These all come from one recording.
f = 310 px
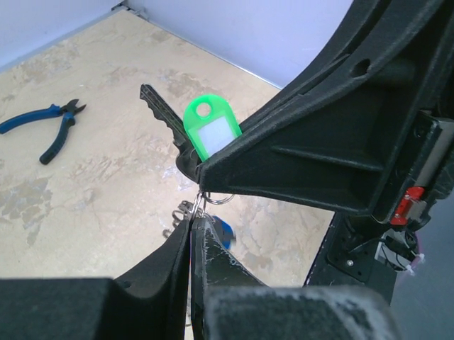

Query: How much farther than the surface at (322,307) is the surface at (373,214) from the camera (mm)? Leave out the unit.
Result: 116
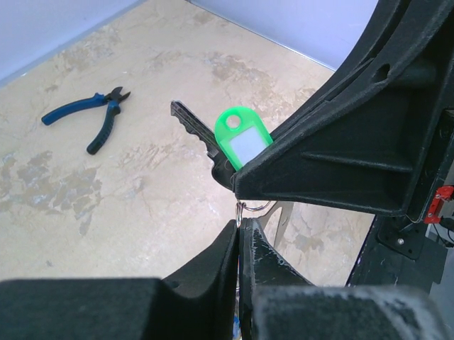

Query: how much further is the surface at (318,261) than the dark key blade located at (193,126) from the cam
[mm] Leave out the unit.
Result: 315
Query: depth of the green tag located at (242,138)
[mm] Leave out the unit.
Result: 140
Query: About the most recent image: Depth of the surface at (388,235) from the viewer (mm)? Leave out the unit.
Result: 468
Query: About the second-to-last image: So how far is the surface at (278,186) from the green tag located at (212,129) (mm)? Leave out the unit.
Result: 42
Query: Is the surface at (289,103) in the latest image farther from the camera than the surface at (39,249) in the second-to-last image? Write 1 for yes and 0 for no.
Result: 1
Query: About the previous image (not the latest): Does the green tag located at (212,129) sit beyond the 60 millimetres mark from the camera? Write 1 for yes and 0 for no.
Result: 1
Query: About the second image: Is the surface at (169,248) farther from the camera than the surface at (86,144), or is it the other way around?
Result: surface at (86,144)
